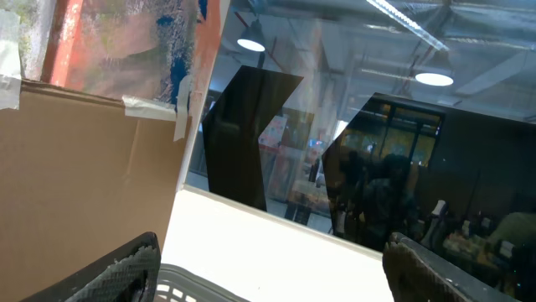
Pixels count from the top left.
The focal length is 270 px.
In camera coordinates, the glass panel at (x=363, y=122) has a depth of 76.7 cm.
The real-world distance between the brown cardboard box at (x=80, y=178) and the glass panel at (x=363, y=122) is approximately 69.9 cm.
